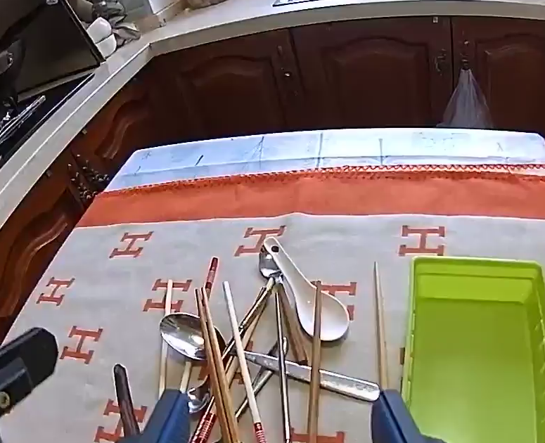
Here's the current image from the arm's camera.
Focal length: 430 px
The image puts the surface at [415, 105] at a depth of 0.99 meters.
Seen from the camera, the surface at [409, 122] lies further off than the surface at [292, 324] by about 0.65 meters.
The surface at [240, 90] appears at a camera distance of 1.05 meters.
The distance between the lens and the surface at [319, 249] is 0.44 meters.
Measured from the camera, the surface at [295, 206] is 0.50 meters away.
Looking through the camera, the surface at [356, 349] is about 0.34 meters away.
